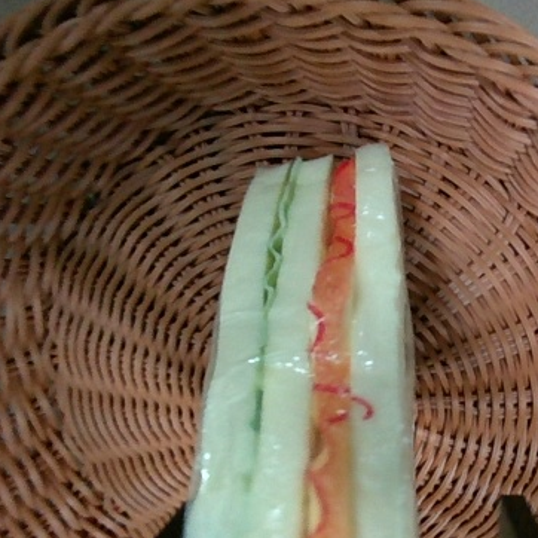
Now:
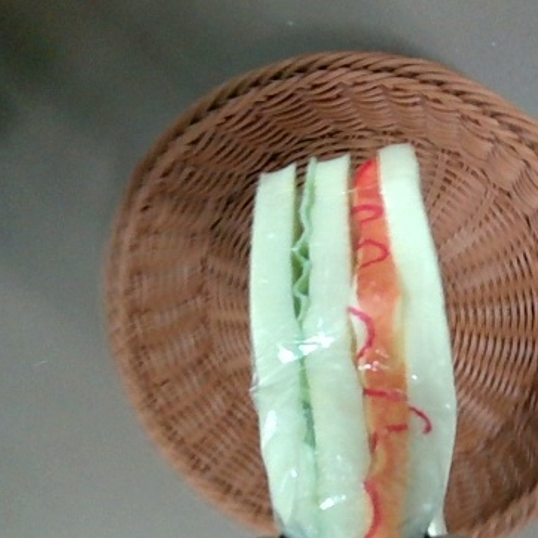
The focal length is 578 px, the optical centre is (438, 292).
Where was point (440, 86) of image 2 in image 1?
[448, 25]
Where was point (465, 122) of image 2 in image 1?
[487, 96]
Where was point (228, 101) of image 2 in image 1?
[55, 27]
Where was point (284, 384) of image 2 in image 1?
moved
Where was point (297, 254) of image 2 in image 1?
moved
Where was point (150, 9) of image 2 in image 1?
out of view
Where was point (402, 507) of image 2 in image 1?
moved
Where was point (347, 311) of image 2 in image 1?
moved
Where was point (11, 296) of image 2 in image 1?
out of view
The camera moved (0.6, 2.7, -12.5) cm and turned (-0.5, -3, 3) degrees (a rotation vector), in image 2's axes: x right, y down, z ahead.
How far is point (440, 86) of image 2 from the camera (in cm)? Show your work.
In image 1: (448, 25)
Lens distortion: small
Corrected for the turn = (448, 25) rotated by (0.5, 3, -3) degrees = (464, 17)
Parallax in y = 17 − 86 = -69 px
Pixels from centre = 17 − 292 = -275 px
Depth = (focal length × move down − pixels from centre × move ahead) ÷ parallax = (578 × 2.7 − (-275) × (-12.5)) ÷ (-69) = (1560.6 − 3437.5) ÷ (-69) = -1876.9 ÷ (-69) = 27.2 cm
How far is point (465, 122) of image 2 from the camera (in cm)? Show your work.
In image 1: (487, 96)
Lens distortion: small
Corrected for the turn = (487, 96) rotated by (0.5, 3, -3) degrees = (507, 86)
Parallax in x = 507 − 465 = 42 px
Pixels from centre = 507 − 438 = 69 px
Depth = (focal length × move right − pixels from centre × move ahead) ÷ parallax = (578 × 0.6 − 69 × (-12.5)) ÷ 42 = (346.8 − (-862.5)) ÷ 42 = 1209.3 ÷ 42 = 28.8 cm
